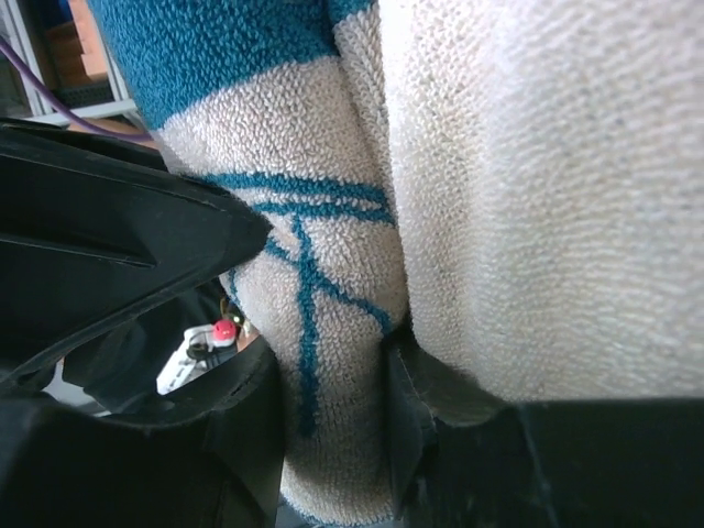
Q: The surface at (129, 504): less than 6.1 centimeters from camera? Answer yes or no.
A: Yes.
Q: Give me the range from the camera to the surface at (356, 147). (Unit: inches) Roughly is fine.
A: That's 4 inches.
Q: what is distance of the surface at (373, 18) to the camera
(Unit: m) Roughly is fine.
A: The depth is 0.09 meters.
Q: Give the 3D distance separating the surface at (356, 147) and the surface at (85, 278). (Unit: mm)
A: About 83 millimeters apart.
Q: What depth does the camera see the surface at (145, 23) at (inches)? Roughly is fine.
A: Close to 4 inches.
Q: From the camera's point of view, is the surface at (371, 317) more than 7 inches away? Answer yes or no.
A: No.
